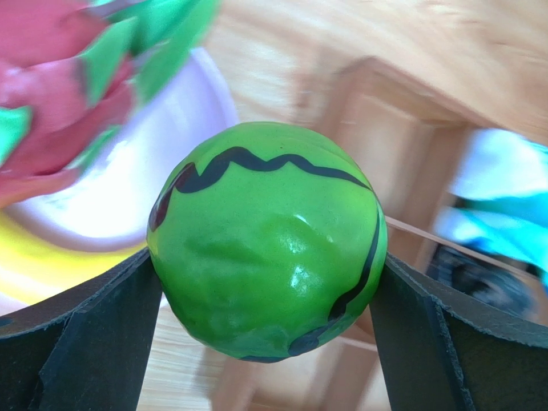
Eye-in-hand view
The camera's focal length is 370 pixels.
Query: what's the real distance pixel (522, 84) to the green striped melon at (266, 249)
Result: 326 millimeters.
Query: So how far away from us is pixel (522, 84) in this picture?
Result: 316 millimeters.
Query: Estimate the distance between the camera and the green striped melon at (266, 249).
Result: 97 millimeters.
